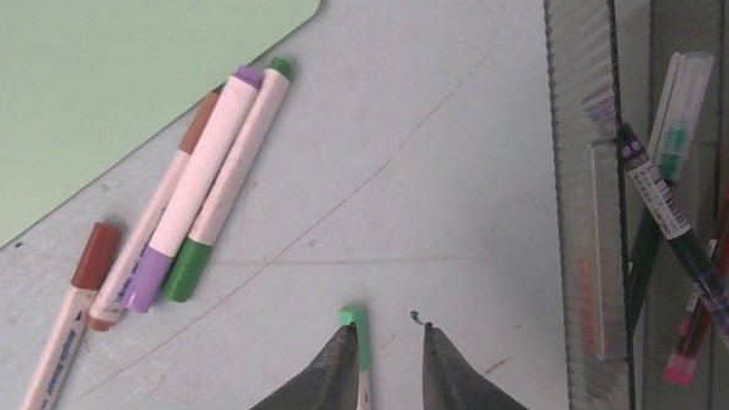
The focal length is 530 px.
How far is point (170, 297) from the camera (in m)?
0.241
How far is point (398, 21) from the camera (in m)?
0.252
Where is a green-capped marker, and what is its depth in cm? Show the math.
Pixel: (195, 249)
Endpoints: (172, 300), (286, 60)
Size in the image = √((286 − 172)² + (300 − 60)²) = 266 px
Actual size ≈ 12.4 cm
Depth = focal length × actual size / size in the image = 530 × 12.4 / 266 = 24.7 cm
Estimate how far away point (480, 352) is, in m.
0.267
